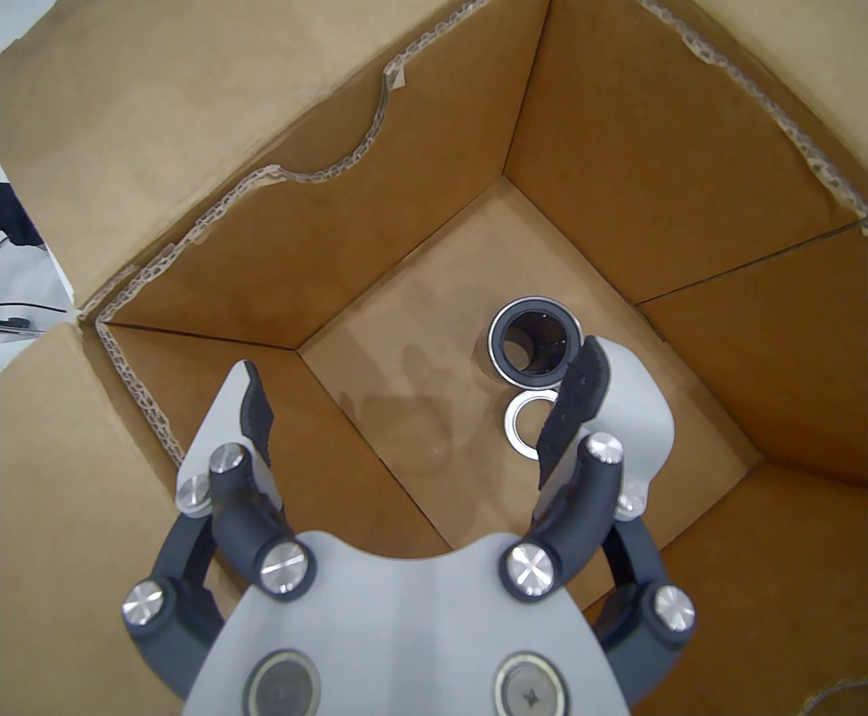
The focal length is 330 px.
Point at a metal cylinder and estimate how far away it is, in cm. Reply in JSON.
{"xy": [529, 346], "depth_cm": 22.6}
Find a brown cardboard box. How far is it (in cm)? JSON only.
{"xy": [321, 192], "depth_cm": 13.5}
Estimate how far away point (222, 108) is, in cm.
10.5
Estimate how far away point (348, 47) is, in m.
0.103
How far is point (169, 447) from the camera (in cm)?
10.5
